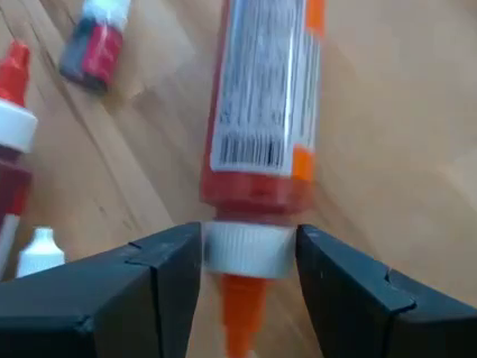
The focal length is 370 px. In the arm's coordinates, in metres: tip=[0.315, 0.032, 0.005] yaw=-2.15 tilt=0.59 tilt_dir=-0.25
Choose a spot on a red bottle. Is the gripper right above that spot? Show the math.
Red bottle: pixel (263, 85)
Where the gripper would land: (254, 236)
Offset right in the image ≈ 0.004 m
Offset up in the image ≈ 0.042 m
Image right, in the arm's axes = (cos(yaw), sin(yaw)) = (cos(-2.15), sin(-2.15)) = (-0.547, -0.837)
Image up, in the arm's axes = (-sin(yaw), cos(yaw)) = (0.837, -0.547)
Move = offset right × image right + offset up × image up = 0.004 × (-0.547, -0.837) + 0.042 × (0.837, -0.547) = (0.033, -0.026) m
New position = tip + move = (0.315, 0.032) + (0.033, -0.026) = (0.348, 0.006) m
Length of the move = √(0.033² + (-0.026)²) = 0.042 m
Lined up (within 0.02 m)? 0.042 ≥ 0.02, so no
